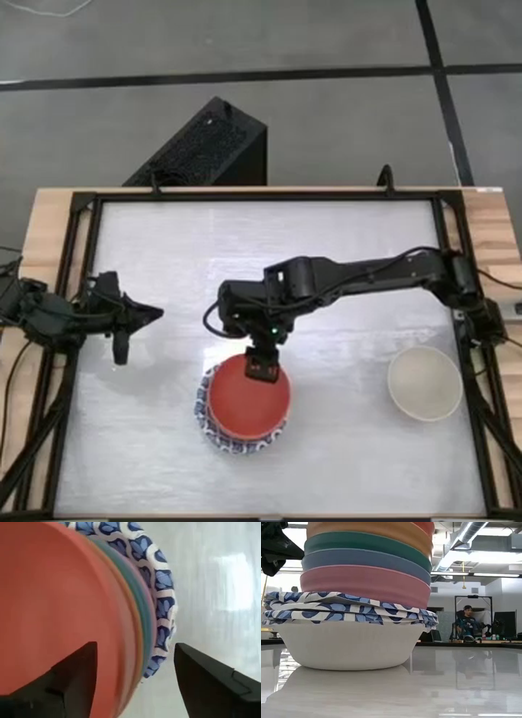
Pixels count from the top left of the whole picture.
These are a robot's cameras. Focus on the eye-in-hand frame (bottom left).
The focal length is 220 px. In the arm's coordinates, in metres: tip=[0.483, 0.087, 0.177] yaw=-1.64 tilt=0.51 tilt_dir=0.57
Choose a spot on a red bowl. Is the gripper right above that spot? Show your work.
Red bowl: pixel (24, 607)
Where the gripper would land: (154, 640)
Gap right in the image ≈ -0.116 m
Gap up in the image ≈ 0.029 m
Image right, in the arm's axes = (cos(yaw), sin(yaw)) = (cos(-1.64), sin(-1.64)) = (-0.069, -0.998)
Image up, in the arm's axes = (-sin(yaw), cos(yaw)) = (0.998, -0.069)
Move = gap right * image right + gap up * image up = -0.116 * (-0.069, -0.998) + 0.029 * (0.998, -0.069) = (0.037, 0.114) m
New position = tip + move = (0.483, 0.087) + (0.037, 0.114) = (0.520, 0.201) m
Distance to move = sqrt(0.037^2 + 0.114^2) = 0.120 m
Lined up (within 0.02 m)? 0.120 >= 0.02, so no
